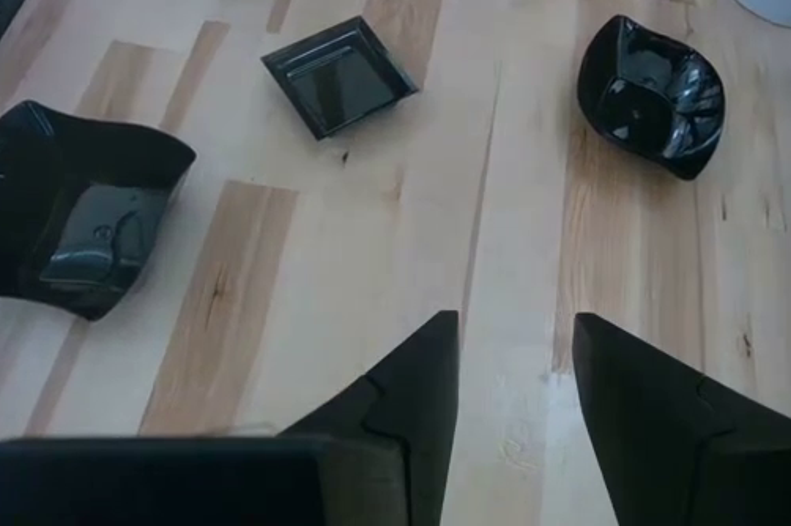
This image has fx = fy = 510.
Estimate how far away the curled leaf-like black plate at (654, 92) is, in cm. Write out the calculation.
True size ≈ 8.4 cm
Edges: (584, 60), (721, 131)
Apparent size = sqrt((721 - 584)^2 + (131 - 60)^2) = 154 px
Depth = focal length * true size / apparent size = 510 * 8.4 / 154 = 27.8 cm
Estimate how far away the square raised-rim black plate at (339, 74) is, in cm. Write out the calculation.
True size ≈ 6.1 cm
Edges: (289, 100), (387, 52)
Apparent size = sqrt((387 - 289)^2 + (100 - 52)^2) = 109 px
Depth = focal length * true size / apparent size = 510 * 6.1 / 109 = 28.5 cm
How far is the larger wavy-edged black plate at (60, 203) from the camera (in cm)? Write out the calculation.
True size ≈ 8.4 cm
Edges: (47, 303), (88, 119)
Apparent size = sqrt((88 - 47)^2 + (303 - 119)^2) = 189 px
Depth = focal length * true size / apparent size = 510 * 8.4 / 189 = 22.7 cm
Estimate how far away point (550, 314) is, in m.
0.26
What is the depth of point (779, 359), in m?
0.26
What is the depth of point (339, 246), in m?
0.26
